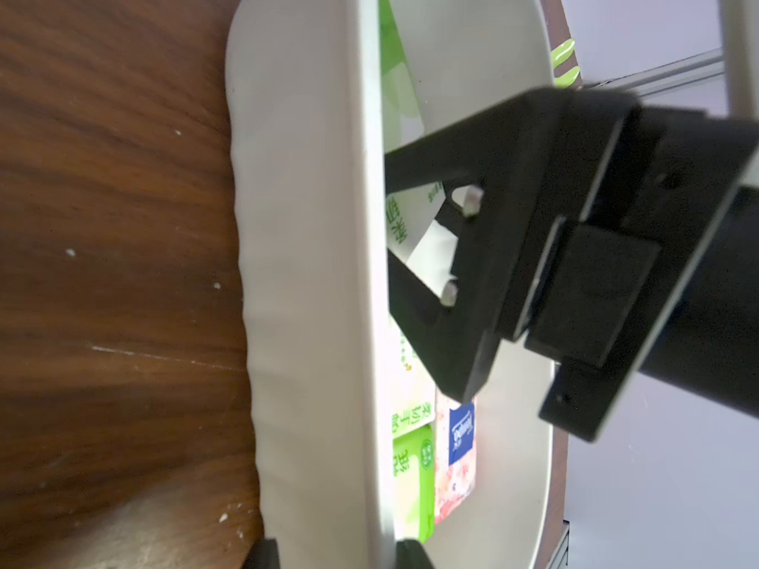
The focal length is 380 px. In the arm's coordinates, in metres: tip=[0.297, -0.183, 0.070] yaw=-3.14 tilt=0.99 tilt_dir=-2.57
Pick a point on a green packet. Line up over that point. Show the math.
Green packet: pixel (413, 448)
Spot straight below the gripper: (345, 541)
Offset right in the picture ~ 0.068 m
Offset up in the picture ~ 0.002 m
Picture right, in the arm's axes = (cos(yaw), sin(yaw)) = (cos(-3.14), sin(-3.14)) = (-1.000, -0.002)
Picture up, in the arm's axes = (-sin(yaw), cos(yaw)) = (0.002, -1.000)
Move = offset right * picture right + offset up * picture up = 0.068 * (-1.000, -0.002) + 0.002 * (0.002, -1.000) = (-0.068, -0.002) m
Goal = tip + move = (0.297, -0.183) + (-0.068, -0.002) = (0.229, -0.185) m
Distance to move = sqrt((-0.068)**2 + (-0.002)**2) = 0.068 m
Already lined up (within 0.02 m)? 0.068 >= 0.02, so no
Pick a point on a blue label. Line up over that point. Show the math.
Blue label: pixel (462, 418)
Spot straight below the gripper: (345, 541)
Offset right in the picture ~ 0.116 m
Offset up in the picture ~ 0.006 m
Picture right, in the arm's axes = (cos(yaw), sin(yaw)) = (cos(-3.14), sin(-3.14)) = (-1.000, -0.002)
Picture up, in the arm's axes = (-sin(yaw), cos(yaw)) = (0.002, -1.000)
Move = offset right * picture right + offset up * picture up = 0.116 * (-1.000, -0.002) + 0.006 * (0.002, -1.000) = (-0.116, -0.006) m
Goal = tip + move = (0.297, -0.183) + (-0.116, -0.006) = (0.181, -0.189) m
Distance to move = sqrt((-0.116)**2 + (-0.006)**2) = 0.116 m
Already lined up (within 0.02 m)? 0.116 >= 0.02, so no
